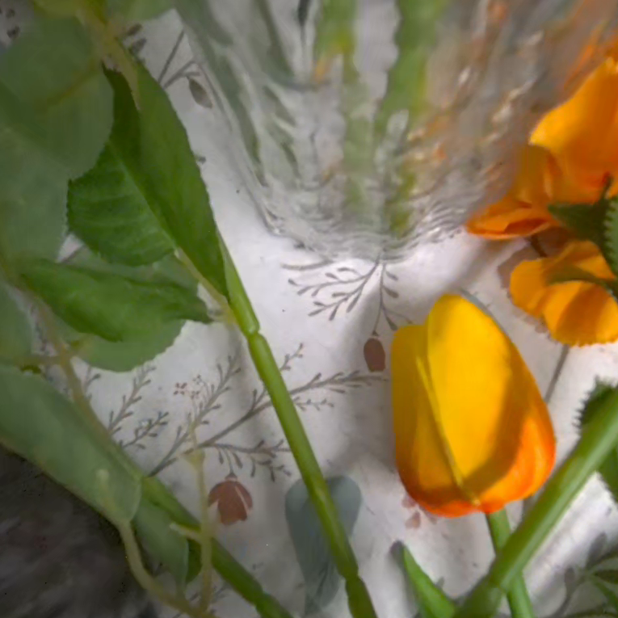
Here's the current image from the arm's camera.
To grasp the orange tulip, the gripper must open about 3 cm.
